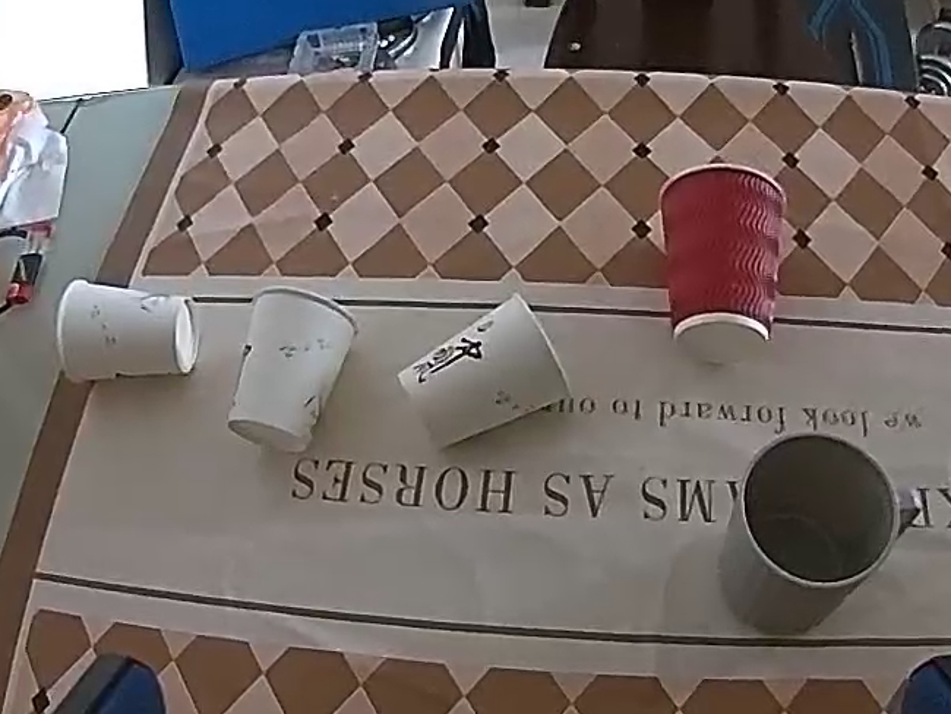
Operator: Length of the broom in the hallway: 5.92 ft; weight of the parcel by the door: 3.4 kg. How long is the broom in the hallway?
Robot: 5.92 ft
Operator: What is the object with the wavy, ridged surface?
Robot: It is a red paper cup with a ribbed sleeve.
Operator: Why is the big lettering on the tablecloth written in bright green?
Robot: It isn't green; the lettering is dark.
Operator: how far between the red ribbed paper cup at (723,267) and the grey mug at (808,530)
Use centimetres.
Robot: Just about 17.5 centimeters.
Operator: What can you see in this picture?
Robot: There are several cups and a mug on a table covered by a patterned cloth, with some clutter around the edges.
Operator: What's the red ribbed paper cup at (723,267)'s width? Use centimetres.
Robot: I'd say 7.8 centimeters.
